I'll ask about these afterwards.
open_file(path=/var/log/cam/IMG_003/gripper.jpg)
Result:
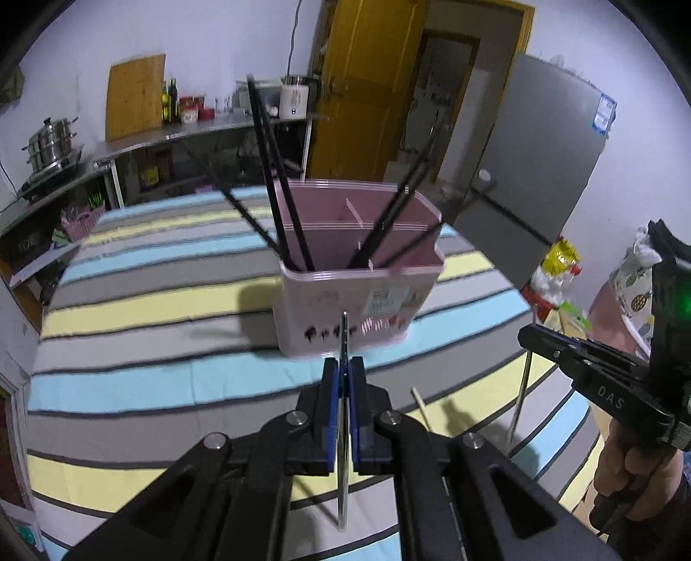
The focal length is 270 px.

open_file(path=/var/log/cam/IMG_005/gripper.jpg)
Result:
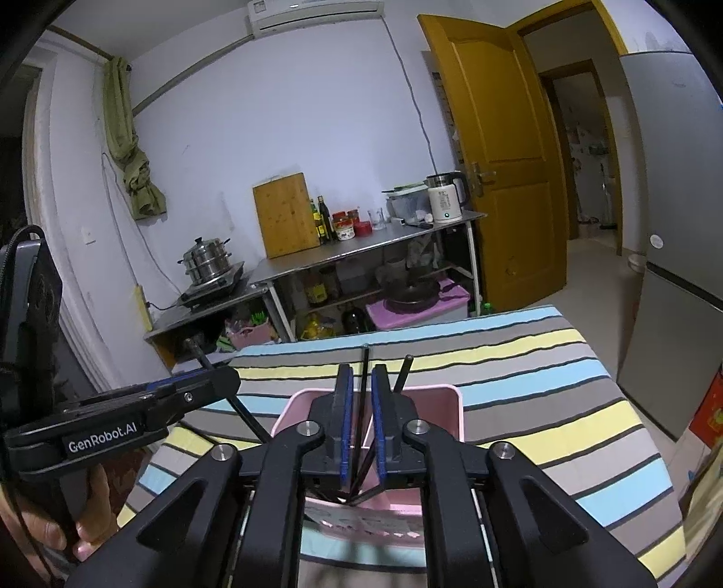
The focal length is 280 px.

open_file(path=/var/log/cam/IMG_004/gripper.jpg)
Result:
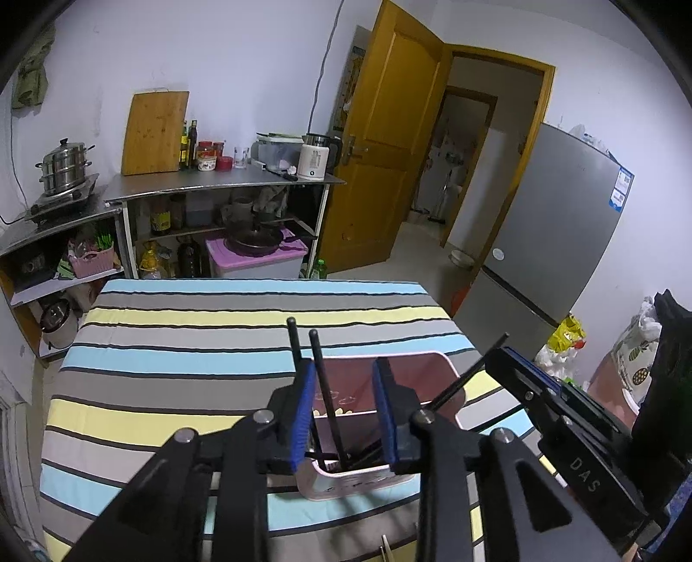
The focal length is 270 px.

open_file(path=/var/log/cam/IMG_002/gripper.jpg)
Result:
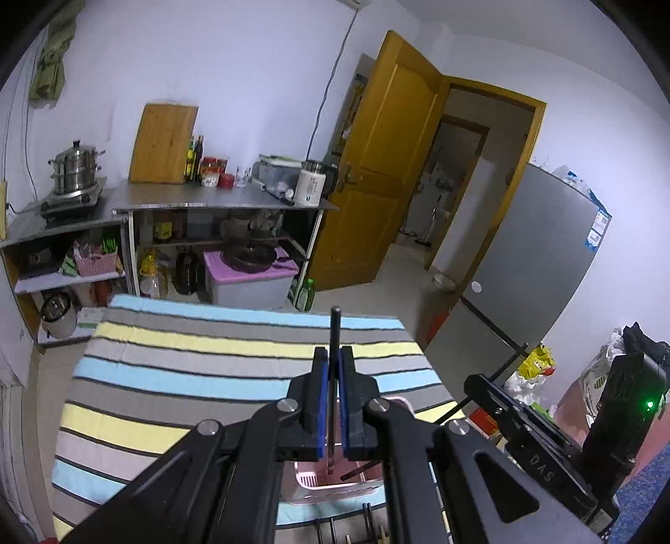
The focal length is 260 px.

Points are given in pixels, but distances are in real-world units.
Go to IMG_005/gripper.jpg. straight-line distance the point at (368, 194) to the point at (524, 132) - 1.07m.
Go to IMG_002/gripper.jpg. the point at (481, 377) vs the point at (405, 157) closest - The point at (481, 377).
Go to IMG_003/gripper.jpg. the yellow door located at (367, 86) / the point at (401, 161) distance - 2.08m.
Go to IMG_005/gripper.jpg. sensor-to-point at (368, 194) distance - 1.55m.
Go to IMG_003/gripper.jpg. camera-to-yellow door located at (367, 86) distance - 1.31m.
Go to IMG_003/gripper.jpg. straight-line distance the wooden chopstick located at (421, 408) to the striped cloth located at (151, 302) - 0.33m.
